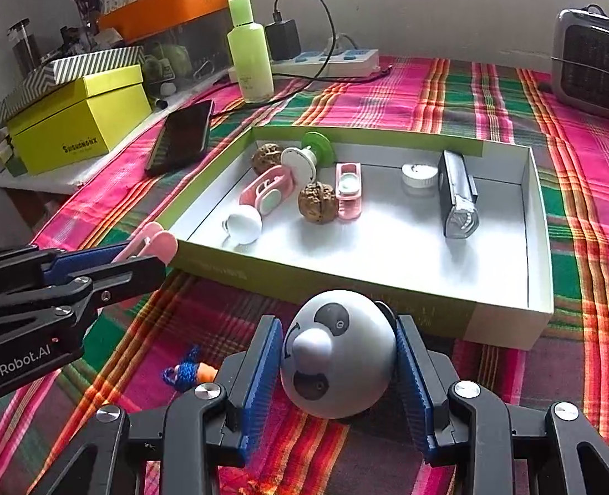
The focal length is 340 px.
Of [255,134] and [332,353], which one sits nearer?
[332,353]

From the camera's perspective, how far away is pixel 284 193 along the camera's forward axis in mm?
263

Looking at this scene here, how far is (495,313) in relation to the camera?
0.436 feet

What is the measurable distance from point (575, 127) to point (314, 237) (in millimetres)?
329

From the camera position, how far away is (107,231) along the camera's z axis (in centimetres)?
29.7

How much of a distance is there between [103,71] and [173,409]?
1.775 ft

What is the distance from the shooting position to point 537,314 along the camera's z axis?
0.122 metres

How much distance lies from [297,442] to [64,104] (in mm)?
549

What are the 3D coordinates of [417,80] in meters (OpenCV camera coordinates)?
(0.153, -0.231, 0.413)

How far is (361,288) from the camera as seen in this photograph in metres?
0.159

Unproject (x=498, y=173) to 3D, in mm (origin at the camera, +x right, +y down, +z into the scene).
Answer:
(149, -57, 228)

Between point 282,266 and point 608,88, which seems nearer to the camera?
point 282,266

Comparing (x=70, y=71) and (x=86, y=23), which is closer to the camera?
(x=70, y=71)

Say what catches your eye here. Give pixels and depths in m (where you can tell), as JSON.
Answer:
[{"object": "box", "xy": [335, 282]}, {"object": "clip", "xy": [151, 238], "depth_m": 0.165}]

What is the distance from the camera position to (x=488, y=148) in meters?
0.220

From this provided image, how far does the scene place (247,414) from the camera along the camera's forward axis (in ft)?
0.246

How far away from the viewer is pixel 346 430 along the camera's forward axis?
5.54 inches

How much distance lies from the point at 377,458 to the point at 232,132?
366mm
